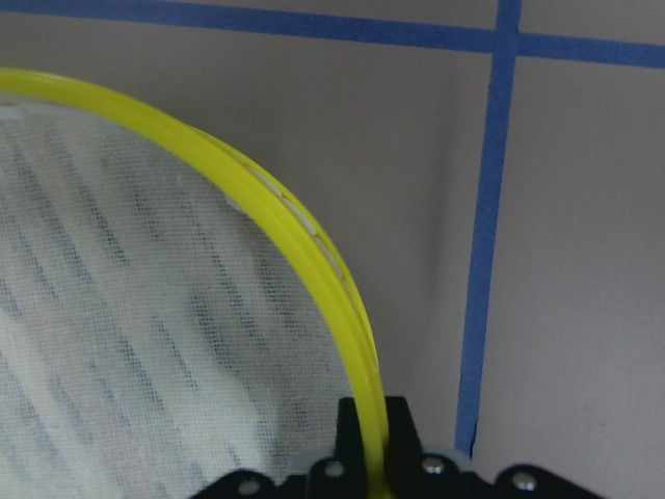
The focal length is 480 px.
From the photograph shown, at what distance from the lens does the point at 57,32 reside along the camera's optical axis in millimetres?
208

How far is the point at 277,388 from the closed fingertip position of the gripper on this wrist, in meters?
0.03

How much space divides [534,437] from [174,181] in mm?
191

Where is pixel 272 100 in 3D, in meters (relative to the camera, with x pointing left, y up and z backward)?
(0.029, 0.064, -0.209)

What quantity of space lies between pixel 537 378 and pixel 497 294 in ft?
0.14

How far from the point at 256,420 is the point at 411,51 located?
0.529 ft

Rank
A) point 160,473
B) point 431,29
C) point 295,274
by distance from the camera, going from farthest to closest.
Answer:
point 431,29, point 160,473, point 295,274

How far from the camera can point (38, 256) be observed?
6.41 inches

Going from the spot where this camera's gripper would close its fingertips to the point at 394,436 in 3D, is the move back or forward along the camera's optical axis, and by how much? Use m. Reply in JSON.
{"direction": "back", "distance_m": 0.028}

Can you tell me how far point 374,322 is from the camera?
0.22 m

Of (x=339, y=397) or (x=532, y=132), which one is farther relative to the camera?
(x=532, y=132)

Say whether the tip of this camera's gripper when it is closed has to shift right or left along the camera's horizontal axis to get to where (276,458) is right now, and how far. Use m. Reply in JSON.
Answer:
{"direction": "left", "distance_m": 0.033}

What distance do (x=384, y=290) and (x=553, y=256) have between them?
7.6 cm

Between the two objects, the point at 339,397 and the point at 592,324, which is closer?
the point at 339,397

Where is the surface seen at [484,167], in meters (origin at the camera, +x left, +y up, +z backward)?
(-0.064, 0.034, -0.210)

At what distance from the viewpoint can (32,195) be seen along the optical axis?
157 millimetres

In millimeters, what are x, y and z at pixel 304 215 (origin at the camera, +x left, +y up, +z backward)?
(12, 11, -169)

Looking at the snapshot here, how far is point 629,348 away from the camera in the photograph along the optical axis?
216 millimetres

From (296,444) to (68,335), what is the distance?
89 mm

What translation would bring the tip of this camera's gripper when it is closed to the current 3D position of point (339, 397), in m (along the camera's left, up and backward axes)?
(0.011, 0.010, 0.002)

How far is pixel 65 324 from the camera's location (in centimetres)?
16.8

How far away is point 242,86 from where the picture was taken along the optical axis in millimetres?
209

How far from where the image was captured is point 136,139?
0.488 feet

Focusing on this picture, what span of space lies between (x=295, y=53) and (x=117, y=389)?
0.15 meters

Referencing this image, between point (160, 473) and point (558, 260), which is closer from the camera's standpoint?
point (160, 473)

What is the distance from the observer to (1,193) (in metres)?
0.16

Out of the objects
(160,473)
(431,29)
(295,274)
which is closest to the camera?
(295,274)
